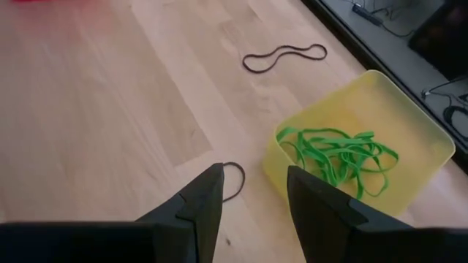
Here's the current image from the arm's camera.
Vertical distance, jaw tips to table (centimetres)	14
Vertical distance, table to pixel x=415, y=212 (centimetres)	0
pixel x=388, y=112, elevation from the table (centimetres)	4
